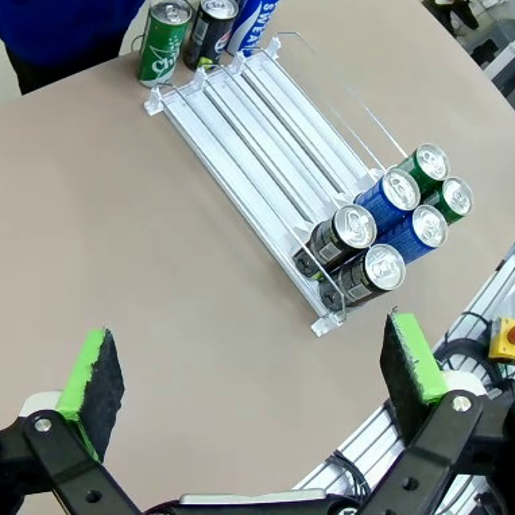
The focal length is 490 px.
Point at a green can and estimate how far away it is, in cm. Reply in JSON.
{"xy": [170, 12], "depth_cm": 56.3}
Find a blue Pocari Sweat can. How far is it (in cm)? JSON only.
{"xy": [422, 232], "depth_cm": 51.1}
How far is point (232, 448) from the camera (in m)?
0.498
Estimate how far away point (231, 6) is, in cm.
62.1
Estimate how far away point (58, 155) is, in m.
0.589
